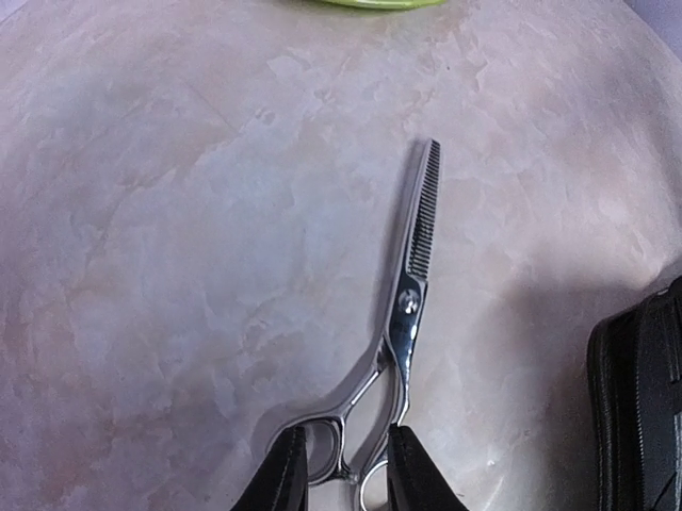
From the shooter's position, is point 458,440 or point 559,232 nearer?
point 458,440

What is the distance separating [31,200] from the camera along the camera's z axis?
0.408ft

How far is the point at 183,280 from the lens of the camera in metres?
0.13

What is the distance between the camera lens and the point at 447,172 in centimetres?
15.5

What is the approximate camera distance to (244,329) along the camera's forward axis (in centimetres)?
12.6

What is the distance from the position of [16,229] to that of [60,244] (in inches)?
1.12

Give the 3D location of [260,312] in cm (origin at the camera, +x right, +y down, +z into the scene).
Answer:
(-2.8, 2.0, 12.8)

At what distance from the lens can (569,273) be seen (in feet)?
0.50

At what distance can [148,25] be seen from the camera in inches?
6.16

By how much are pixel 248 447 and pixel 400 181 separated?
11.6 cm

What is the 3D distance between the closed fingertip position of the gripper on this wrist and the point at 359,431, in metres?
0.03

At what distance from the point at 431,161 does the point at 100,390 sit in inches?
6.23

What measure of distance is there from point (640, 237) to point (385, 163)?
155 millimetres

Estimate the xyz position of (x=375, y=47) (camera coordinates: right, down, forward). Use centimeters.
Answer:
(1.7, -10.6, 17.0)

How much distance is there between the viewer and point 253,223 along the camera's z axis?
0.448 ft

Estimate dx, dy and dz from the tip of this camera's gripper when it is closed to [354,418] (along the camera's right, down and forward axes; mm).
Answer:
(3, 6, 28)

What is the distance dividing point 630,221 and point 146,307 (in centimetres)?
23.9

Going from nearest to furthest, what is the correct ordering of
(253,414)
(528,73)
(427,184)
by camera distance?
(253,414) → (427,184) → (528,73)

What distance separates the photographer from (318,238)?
13.8 centimetres

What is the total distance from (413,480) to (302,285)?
81 mm

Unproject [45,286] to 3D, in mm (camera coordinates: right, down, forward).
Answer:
(-118, 12, 117)

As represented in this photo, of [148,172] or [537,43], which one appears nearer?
[148,172]

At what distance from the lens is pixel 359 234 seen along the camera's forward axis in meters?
0.14

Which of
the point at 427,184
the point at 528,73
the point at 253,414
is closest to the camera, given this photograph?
the point at 253,414

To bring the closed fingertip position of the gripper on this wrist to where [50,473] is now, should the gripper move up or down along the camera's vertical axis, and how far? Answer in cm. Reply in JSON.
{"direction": "down", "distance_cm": 3.3}

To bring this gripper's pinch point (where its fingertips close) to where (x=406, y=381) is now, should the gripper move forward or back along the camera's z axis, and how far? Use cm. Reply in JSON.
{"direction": "forward", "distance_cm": 3.2}

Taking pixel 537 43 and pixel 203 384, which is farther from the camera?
pixel 537 43
